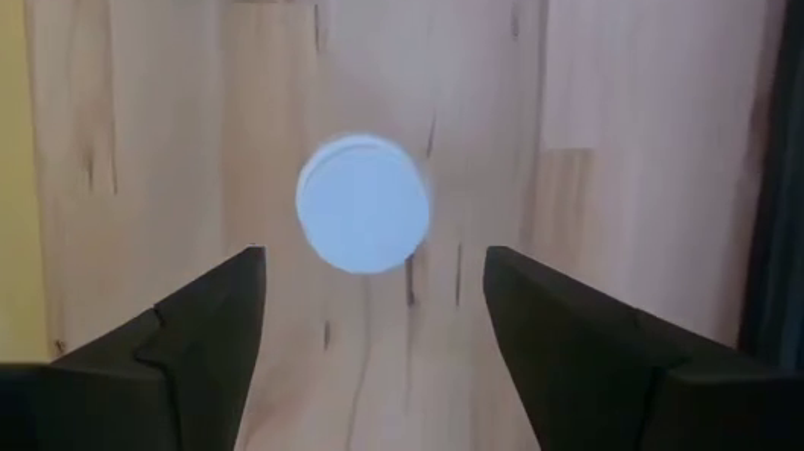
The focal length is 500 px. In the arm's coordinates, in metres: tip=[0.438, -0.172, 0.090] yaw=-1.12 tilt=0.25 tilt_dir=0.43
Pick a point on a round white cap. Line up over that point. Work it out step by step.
Round white cap: at (362, 204)
Going straight down, the gripper lands at: (369, 238)
Offset right in the image ≈ -0.002 m
Offset up in the image ≈ 0.009 m
Image right, in the arm's axes = (cos(yaw), sin(yaw)) = (cos(-1.12), sin(-1.12)) = (0.436, -0.900)
Image up, in the arm's axes = (-sin(yaw), cos(yaw)) = (0.900, 0.436)
Move = offset right × image right + offset up × image up = -0.002 × (0.436, -0.900) + 0.009 × (0.900, 0.436) = (0.007, 0.006) m
Target = tip + move = (0.438, -0.172) + (0.007, 0.006) = (0.445, -0.166) m
Distance to move = √(0.007² + 0.006²) = 0.009 m
Already lined up (within 0.02 m)? 0.009 < 0.02, so yes
